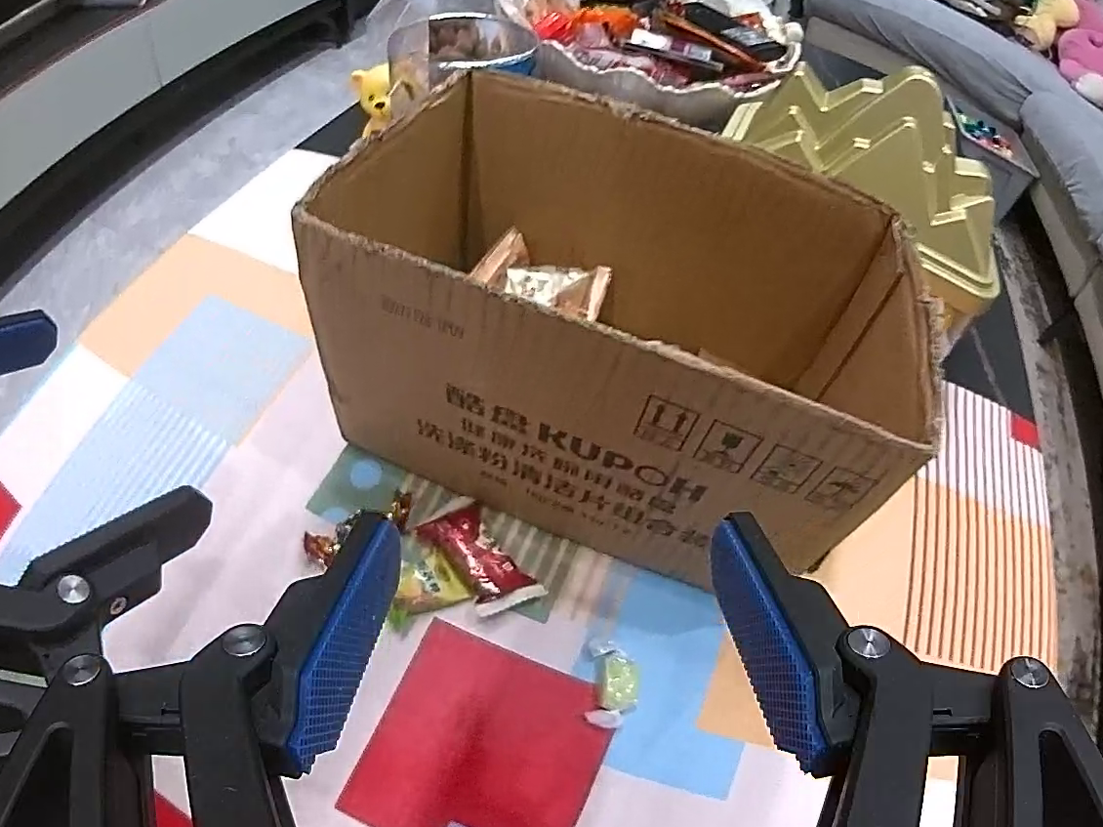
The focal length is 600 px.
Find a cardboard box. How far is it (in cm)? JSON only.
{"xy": [614, 437], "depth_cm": 20.5}
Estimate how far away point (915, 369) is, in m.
0.193
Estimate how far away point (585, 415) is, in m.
0.202
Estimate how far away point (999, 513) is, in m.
0.319
